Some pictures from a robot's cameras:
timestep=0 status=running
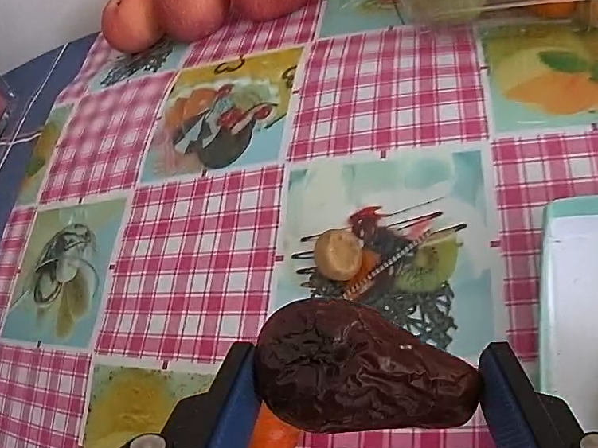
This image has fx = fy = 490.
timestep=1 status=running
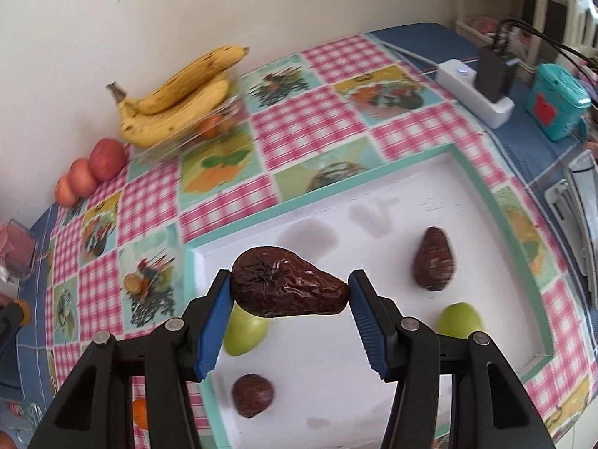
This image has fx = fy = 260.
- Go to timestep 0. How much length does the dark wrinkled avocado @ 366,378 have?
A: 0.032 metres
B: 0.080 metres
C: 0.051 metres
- C
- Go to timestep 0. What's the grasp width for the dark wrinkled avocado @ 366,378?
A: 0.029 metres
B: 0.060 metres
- A
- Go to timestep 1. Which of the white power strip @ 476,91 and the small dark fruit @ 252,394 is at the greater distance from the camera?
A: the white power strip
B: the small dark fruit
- A
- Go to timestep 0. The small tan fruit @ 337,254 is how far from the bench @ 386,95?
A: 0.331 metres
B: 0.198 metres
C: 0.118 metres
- C
